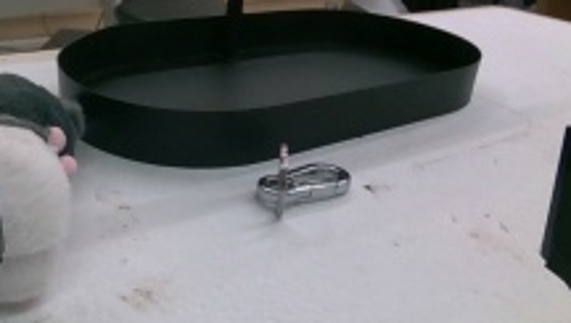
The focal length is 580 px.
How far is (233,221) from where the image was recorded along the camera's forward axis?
24.0 centimetres

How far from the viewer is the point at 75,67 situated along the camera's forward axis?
32.9cm

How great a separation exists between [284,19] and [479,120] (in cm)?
17.0

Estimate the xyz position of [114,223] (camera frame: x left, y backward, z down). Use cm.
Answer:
(6.8, -22.6, 2.5)

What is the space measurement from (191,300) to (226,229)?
0.147 feet

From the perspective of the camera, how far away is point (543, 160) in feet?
1.092

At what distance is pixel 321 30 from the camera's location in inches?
18.86

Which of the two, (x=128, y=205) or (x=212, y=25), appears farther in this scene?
(x=212, y=25)

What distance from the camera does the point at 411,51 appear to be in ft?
1.562

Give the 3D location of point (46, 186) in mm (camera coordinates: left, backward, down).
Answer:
(71, -165, 8)

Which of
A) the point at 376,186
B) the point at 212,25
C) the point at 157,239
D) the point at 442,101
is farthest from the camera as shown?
the point at 212,25

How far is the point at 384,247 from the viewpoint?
0.778ft

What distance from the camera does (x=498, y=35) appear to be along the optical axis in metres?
0.589

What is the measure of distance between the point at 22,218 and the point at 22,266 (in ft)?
0.055

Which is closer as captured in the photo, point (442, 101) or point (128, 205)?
point (128, 205)

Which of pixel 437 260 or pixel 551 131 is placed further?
pixel 551 131

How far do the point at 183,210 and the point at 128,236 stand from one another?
29mm

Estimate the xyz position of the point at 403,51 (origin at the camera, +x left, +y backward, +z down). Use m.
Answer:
(-0.095, -0.479, -0.091)

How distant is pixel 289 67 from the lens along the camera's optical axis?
16.73 inches

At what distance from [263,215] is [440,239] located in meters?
0.073

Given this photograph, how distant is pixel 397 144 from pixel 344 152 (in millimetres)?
35

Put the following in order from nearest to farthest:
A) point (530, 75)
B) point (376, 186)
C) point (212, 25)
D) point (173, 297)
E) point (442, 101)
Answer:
point (173, 297), point (376, 186), point (442, 101), point (212, 25), point (530, 75)

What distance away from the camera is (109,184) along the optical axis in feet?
0.826
